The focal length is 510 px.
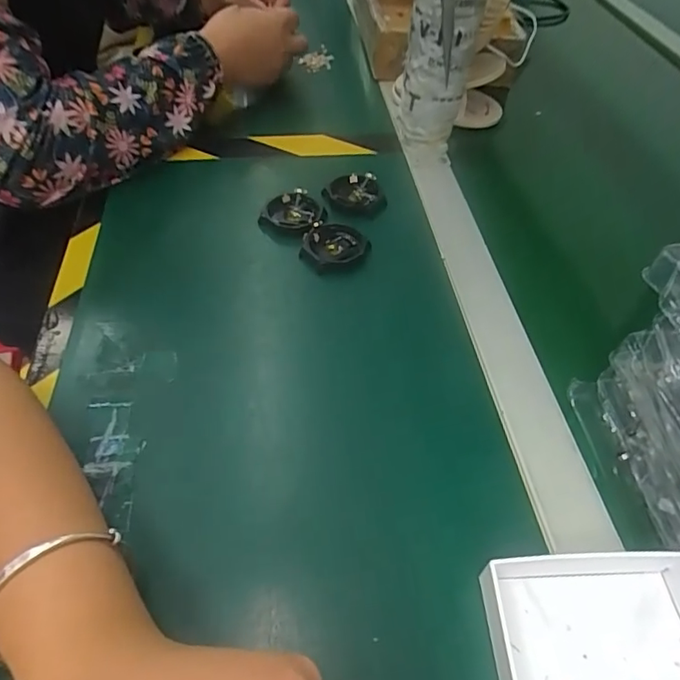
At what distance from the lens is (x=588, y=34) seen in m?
0.862

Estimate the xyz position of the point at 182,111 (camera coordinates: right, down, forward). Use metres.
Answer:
(-0.148, -0.215, 0.483)

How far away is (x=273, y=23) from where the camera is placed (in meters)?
0.517

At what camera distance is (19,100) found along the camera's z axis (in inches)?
15.33

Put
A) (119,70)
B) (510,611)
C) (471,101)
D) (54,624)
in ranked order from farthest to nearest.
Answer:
(471,101) → (119,70) → (510,611) → (54,624)

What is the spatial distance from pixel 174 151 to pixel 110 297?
18.4 cm

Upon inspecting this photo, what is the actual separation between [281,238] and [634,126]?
0.963 metres

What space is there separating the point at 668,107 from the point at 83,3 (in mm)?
1046

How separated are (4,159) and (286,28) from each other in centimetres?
30.7

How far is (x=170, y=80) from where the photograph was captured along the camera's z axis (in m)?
0.466

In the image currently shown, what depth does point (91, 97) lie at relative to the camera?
1.397ft

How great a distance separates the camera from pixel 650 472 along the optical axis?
0.295 m

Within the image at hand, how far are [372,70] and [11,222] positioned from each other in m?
0.457

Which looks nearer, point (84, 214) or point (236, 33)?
point (84, 214)

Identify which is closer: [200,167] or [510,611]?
[510,611]

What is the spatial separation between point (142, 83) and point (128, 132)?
1.82 inches

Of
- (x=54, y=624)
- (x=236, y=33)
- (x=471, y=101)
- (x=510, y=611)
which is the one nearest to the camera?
(x=54, y=624)

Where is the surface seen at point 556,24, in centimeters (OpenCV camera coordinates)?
(34.6, -50.5, 81.9)

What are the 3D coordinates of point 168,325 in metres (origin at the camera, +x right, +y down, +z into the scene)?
(-0.123, -0.010, 0.367)

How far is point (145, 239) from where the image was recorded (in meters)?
0.436

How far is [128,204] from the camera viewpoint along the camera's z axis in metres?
0.454

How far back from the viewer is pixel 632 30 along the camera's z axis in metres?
0.889

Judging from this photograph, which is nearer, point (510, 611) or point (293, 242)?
point (510, 611)
